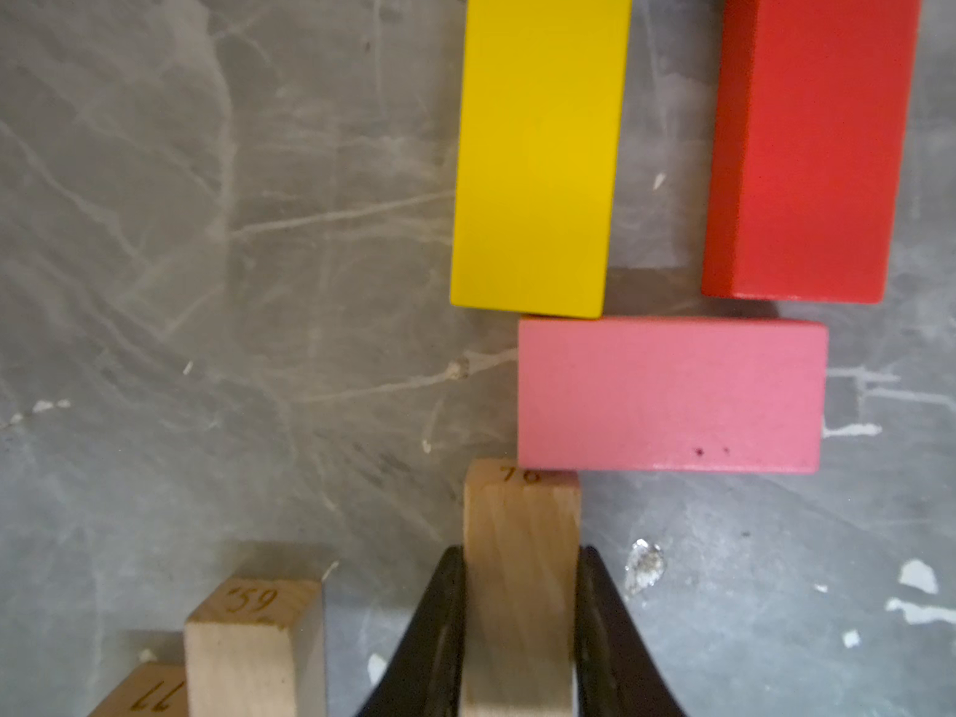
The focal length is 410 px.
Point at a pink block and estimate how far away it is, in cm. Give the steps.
Pixel: (638, 392)
Opposite edges: (519, 392), (823, 396)
Apparent size = √((823 - 519)² + (396 - 392)²) = 304 px
True size ≈ 5.9 cm
Depth = focal length · true size / apparent size = 410 · 5.9 / 304 = 8.0 cm
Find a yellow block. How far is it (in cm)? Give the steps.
Pixel: (548, 29)
Opposite edges: (459, 136), (616, 149)
Apparent size = √((616 - 459)² + (149 - 136)²) = 158 px
True size ≈ 2.9 cm
Depth = focal length · true size / apparent size = 410 · 2.9 / 158 = 7.5 cm
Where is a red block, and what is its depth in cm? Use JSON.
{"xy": [818, 39], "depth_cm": 7.5}
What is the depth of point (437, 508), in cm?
10.0
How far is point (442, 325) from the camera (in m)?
0.096
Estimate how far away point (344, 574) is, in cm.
10.3
